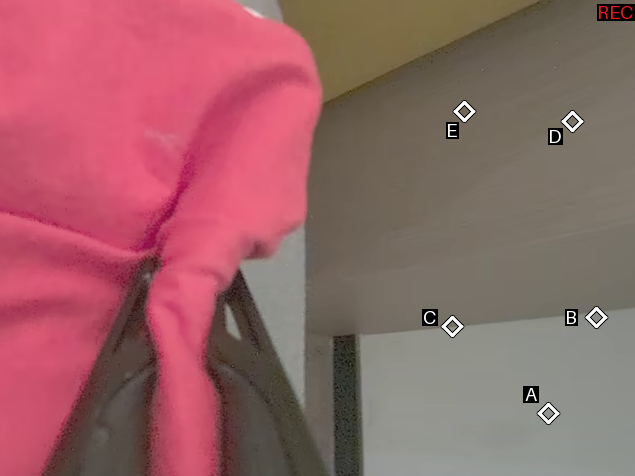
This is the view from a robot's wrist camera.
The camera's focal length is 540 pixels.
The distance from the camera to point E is 19.7 inches.
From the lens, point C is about 28.6 inches away.
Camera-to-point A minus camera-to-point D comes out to 8.4 inches.
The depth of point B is 25.7 inches.
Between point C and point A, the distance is 5.3 inches.
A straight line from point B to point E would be 11.6 inches long.
